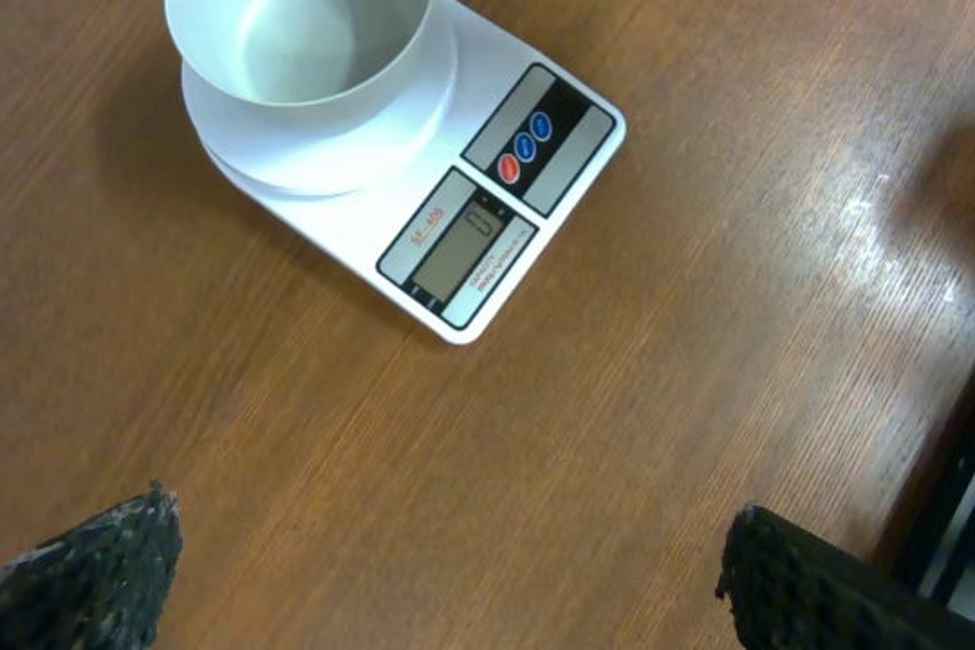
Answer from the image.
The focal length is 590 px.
**If the gripper were to line up with the scale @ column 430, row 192, would it shift left or right? Reply in plain English.**
To line up with the scale, the gripper must shift left.

**how far till the fingertips are even with the scale
Reply in plain English.**
Measured along the approach axis, the fingertips are short of the scale by 23.1 cm.

